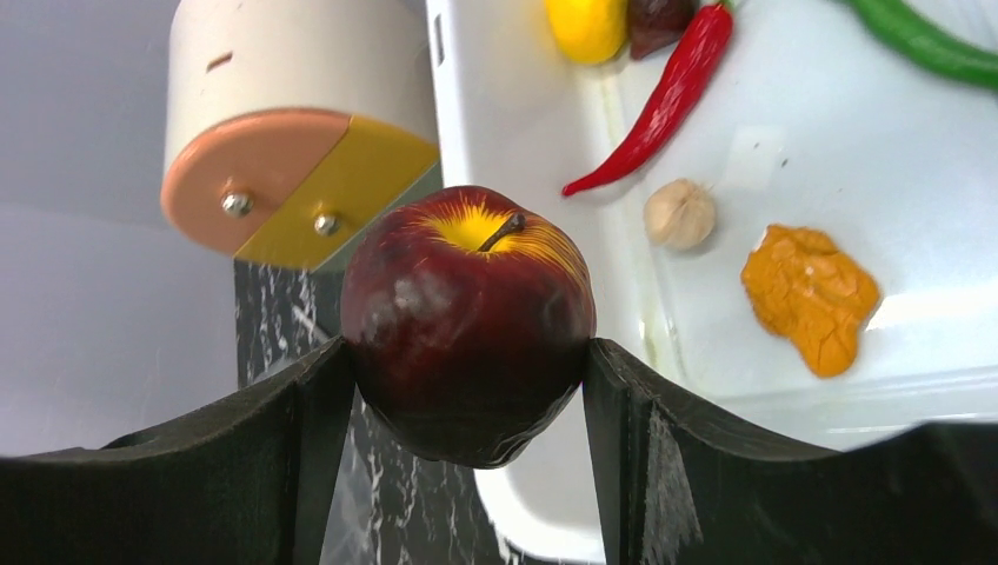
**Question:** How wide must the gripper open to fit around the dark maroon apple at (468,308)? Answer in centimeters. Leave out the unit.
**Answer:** 6.6

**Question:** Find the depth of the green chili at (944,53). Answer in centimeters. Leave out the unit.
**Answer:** 25.6

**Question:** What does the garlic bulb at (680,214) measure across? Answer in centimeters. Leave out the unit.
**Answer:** 4.4

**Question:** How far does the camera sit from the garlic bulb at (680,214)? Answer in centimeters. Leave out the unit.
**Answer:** 31.8

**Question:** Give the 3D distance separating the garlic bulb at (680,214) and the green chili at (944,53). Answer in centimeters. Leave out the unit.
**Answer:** 14.7

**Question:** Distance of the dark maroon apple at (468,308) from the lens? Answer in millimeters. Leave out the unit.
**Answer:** 114

